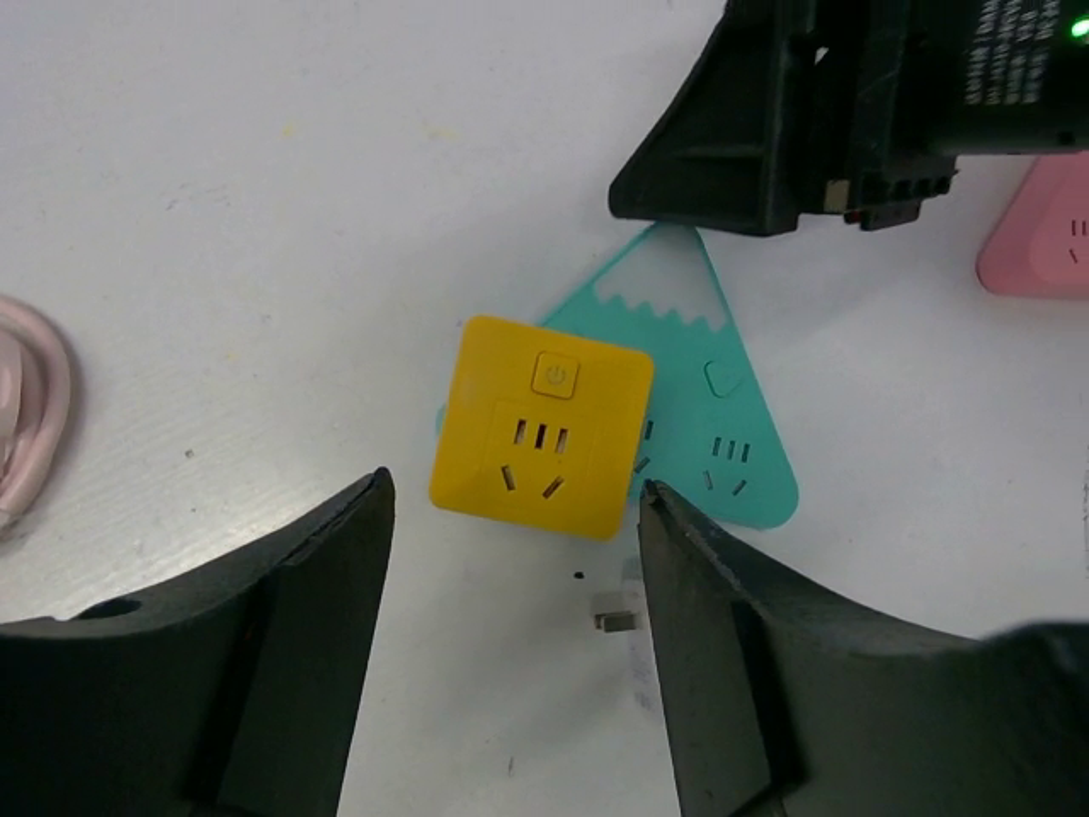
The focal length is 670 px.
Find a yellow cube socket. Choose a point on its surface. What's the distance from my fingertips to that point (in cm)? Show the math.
Where the fingertips would meet: at (515, 492), depth ~ 14.9 cm
Yellow cube socket: at (541, 424), depth ~ 19.8 cm
Forward = object depth - fingertip depth = 19.8 - 14.9 = 4.9 cm
Right of the fingertips ~ 0.6 cm
Down from the fingertips ~ -1.4 cm
Total distance = sqrt(forward**2 + right**2 + down**2) = sqrt(4.9**2 + 0.6**2 + (-1.4)**2) = 5.1 cm
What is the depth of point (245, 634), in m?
0.077
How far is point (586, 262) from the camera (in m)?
0.315
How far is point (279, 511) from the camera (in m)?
0.268
